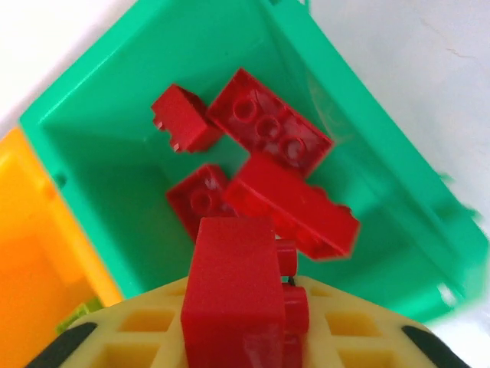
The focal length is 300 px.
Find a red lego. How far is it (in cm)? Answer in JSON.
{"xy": [259, 120], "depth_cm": 15.5}
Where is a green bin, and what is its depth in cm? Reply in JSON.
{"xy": [417, 264], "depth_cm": 14.2}
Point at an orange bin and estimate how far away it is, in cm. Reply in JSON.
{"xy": [53, 271], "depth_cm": 22.1}
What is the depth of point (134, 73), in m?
0.132
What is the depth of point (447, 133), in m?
0.158
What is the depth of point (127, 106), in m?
0.150
